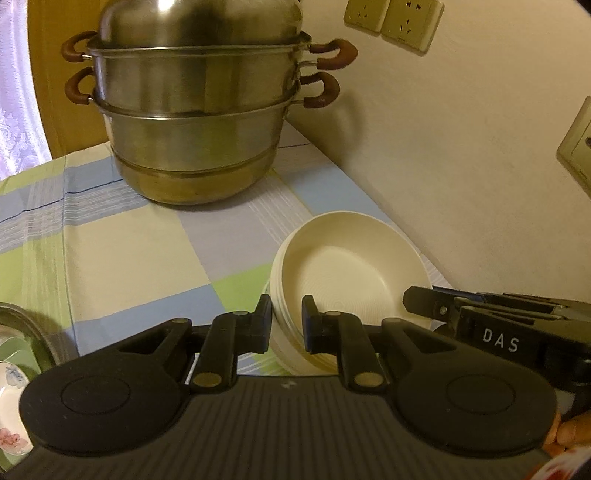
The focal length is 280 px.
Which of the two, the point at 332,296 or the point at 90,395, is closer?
the point at 90,395

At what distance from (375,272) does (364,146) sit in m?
0.299

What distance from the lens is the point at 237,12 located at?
0.662 ft

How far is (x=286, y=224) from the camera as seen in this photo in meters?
0.380

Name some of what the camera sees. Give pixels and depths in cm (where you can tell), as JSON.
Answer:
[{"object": "flowered dish", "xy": [11, 406]}, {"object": "steel basin", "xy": [22, 325]}, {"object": "checked tablecloth", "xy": [129, 251], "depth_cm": 29.9}, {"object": "large steel steamer pot", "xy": [201, 106], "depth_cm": 24.9}, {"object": "wall", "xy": [443, 148], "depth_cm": 32.4}]

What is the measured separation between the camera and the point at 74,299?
239mm

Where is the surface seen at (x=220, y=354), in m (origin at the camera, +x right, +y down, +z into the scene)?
(-0.019, 0.035, 0.071)

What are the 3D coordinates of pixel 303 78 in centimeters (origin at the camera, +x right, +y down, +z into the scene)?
(2.4, -24.4, 38.7)

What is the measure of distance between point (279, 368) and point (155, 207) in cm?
26.6

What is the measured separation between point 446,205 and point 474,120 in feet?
0.429

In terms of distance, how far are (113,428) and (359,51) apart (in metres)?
0.507

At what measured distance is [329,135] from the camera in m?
0.505

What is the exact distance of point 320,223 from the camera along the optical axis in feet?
0.660

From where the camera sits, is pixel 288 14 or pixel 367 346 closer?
pixel 367 346

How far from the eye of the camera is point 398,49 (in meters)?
0.318

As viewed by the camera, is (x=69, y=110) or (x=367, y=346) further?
(x=69, y=110)

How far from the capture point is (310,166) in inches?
18.94

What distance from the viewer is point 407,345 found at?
7.3 cm
